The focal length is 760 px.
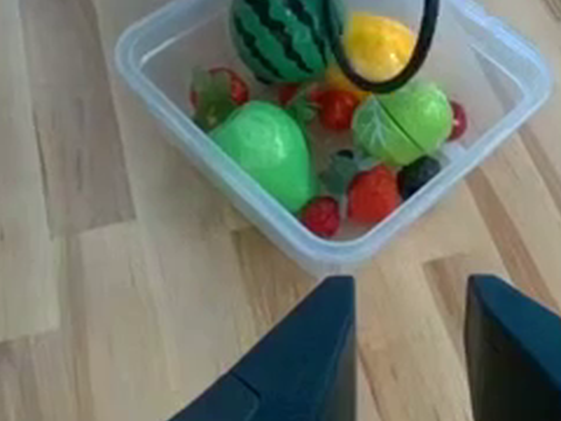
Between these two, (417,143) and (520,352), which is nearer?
(520,352)

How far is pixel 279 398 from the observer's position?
2.76 inches

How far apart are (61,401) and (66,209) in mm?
102

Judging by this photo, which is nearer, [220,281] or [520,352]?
[520,352]

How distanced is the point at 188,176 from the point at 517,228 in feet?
0.607

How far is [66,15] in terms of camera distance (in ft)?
1.574

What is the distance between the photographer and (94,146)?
1.406 ft

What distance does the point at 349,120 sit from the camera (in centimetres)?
41.1

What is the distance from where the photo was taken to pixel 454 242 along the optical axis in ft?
1.338

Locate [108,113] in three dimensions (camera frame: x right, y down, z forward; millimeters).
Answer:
(-97, -56, 441)

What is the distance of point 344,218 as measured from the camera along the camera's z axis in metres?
0.398

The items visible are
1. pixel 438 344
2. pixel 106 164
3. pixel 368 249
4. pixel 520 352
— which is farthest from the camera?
pixel 106 164

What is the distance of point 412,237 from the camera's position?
16.08 inches

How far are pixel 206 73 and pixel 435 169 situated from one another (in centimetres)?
13.5

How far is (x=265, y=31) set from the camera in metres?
0.394

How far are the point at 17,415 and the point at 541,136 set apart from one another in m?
0.322

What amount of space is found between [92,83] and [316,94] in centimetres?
13.5

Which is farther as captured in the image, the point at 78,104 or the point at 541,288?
the point at 78,104

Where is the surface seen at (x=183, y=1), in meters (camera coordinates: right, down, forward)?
(-0.051, -0.111, 0.402)

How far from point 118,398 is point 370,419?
0.117 meters

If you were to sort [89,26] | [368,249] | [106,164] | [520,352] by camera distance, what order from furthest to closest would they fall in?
[89,26] → [106,164] → [368,249] → [520,352]

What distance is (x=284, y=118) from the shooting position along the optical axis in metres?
0.384

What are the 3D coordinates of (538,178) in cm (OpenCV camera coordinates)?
(15.2, -1.8, 43.3)
